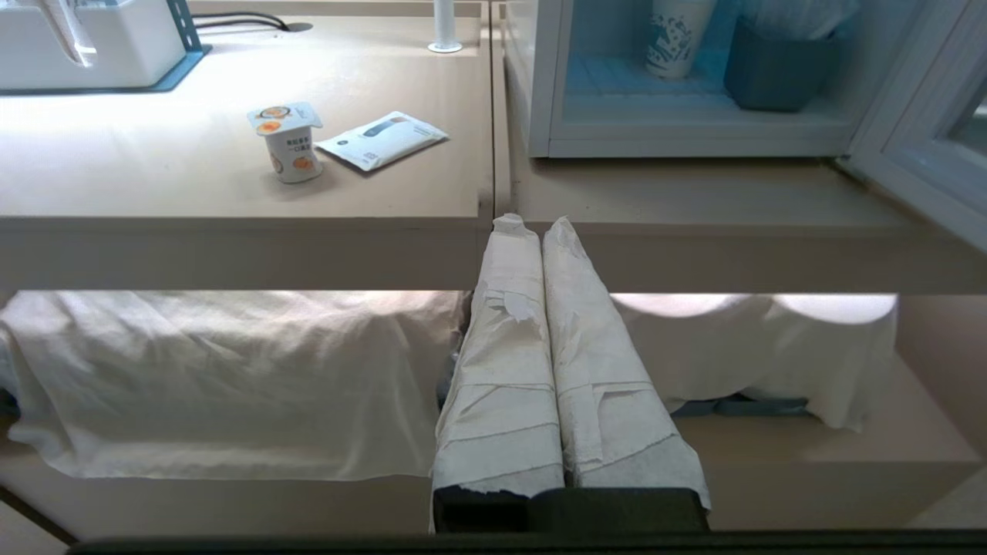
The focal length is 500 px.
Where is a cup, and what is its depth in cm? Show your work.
Location: (676, 35)
Endpoints: (649, 34), (702, 40)
Size in pixels = sqrt((702 - 649)^2 + (40 - 34)^2) = 53 px
Real size: about 6.0 cm
Depth = focal length * real size / size in pixels = 500 * 6.0 / 53 = 56.6 cm
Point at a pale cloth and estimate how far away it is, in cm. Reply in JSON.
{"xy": [207, 384], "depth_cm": 80.2}
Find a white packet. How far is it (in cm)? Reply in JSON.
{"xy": [382, 141], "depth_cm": 57.5}
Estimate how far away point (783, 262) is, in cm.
52.0
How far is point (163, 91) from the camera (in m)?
0.69
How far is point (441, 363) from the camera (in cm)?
80.8
